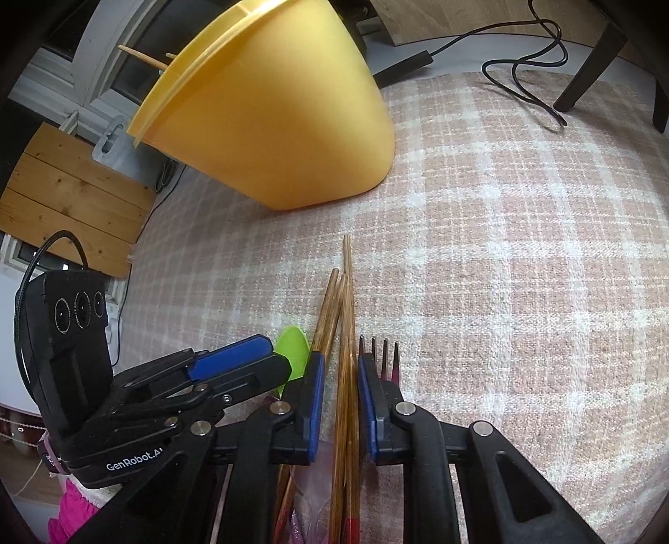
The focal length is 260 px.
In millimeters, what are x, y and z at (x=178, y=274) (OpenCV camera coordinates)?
(-203, -21, 287)

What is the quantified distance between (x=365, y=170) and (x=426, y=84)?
0.446 feet

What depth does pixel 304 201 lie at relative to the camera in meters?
0.184

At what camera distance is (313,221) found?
18.8 centimetres

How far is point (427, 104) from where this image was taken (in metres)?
0.164

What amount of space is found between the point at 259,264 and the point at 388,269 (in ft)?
0.365

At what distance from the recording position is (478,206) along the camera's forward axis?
0.128 meters

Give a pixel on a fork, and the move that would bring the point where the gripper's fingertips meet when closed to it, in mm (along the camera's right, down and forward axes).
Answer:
(385, 360), offset (25, 0, 2)

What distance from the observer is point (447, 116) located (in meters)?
0.152

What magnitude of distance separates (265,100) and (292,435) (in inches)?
5.16

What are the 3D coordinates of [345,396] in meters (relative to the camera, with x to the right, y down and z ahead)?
(0.005, 0.054, 0.124)

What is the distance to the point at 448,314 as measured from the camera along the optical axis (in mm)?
124

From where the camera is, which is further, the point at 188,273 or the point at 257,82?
the point at 188,273

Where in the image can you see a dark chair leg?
(593, 66)

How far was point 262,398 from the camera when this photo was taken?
169 mm

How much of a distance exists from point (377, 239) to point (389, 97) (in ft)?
0.507

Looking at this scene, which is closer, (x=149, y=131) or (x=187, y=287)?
(x=149, y=131)

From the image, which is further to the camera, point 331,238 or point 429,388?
point 331,238

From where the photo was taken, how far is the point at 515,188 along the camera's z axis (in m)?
0.117

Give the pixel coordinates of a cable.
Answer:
[514,71]
